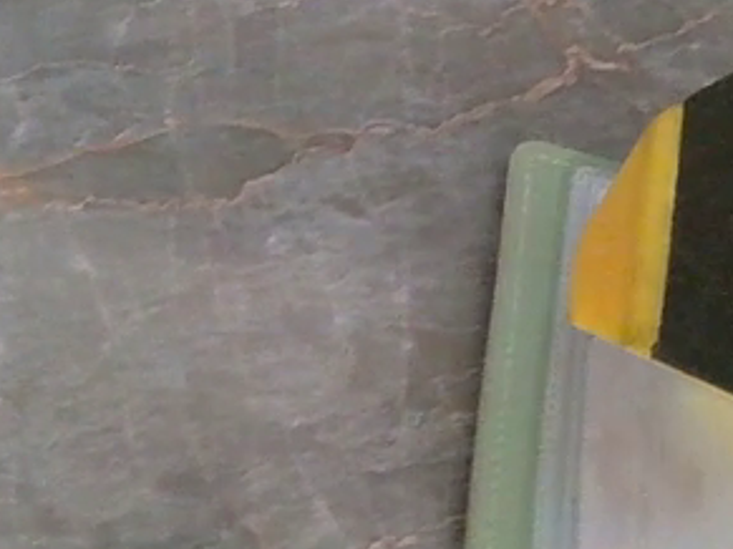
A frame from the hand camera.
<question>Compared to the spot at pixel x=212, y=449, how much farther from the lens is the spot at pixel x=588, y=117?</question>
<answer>around 34 mm</answer>
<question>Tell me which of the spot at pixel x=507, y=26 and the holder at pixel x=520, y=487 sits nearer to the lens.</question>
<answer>the holder at pixel x=520, y=487</answer>
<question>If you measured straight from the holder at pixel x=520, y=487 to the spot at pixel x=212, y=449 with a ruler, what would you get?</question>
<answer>around 59 mm</answer>
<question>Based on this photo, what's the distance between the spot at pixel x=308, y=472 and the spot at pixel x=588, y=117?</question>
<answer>around 98 mm</answer>
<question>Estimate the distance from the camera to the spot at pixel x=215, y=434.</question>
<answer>around 185 mm</answer>
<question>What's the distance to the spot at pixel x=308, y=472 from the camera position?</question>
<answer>around 187 mm</answer>
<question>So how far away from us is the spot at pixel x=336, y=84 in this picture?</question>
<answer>around 209 mm</answer>
